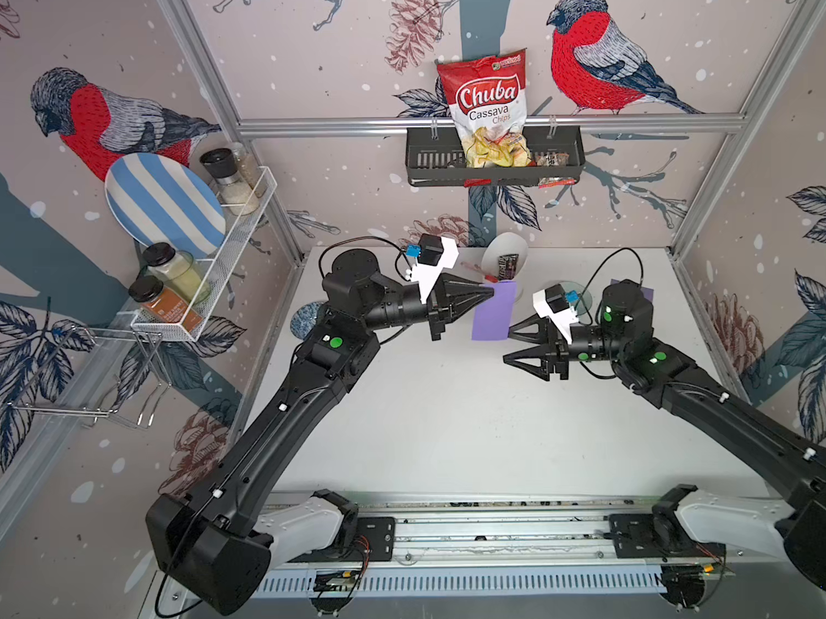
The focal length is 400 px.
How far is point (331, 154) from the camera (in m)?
1.05
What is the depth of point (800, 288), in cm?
82.3
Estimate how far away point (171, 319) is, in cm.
63.8
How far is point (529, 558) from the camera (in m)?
0.74
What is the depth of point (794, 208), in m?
0.82
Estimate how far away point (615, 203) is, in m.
1.19
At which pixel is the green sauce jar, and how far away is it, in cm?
(178, 271), 65.8 cm
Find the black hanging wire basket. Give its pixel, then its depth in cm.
(434, 155), 96.1 cm
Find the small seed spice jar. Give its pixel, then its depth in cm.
(247, 164), 86.1 cm
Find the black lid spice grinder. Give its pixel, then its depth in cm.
(220, 164), 79.6 cm
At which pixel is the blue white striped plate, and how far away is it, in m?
(176, 209), 0.743 m
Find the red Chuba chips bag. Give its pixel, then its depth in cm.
(487, 97), 81.5 cm
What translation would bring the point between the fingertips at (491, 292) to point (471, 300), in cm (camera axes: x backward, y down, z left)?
-0.2, 1.2, 3.0
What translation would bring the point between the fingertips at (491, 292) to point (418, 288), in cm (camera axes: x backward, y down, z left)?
3.0, -0.6, 10.4
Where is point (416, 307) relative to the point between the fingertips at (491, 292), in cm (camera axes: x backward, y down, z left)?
4.1, 2.0, 10.7
